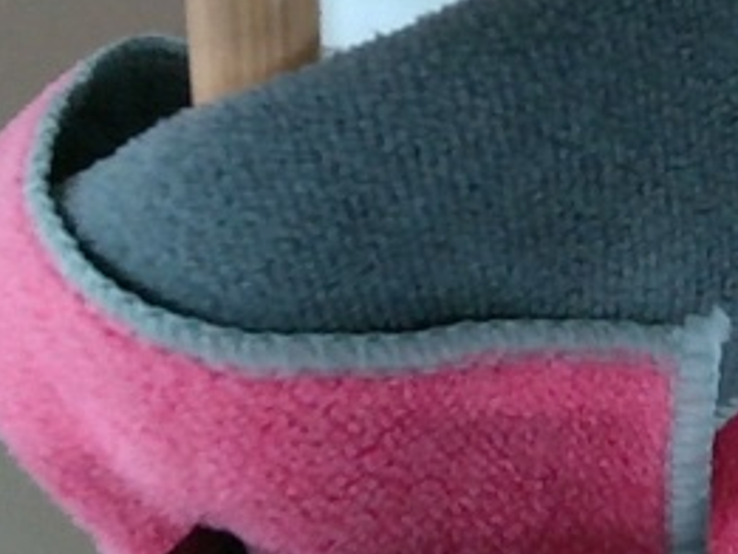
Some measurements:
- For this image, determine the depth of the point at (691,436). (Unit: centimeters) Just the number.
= 13
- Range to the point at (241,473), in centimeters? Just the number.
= 13
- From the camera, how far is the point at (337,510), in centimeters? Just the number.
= 13
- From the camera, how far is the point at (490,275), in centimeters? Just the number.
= 12
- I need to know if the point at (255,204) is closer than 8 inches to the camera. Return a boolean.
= True
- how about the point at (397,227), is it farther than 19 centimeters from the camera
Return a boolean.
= False
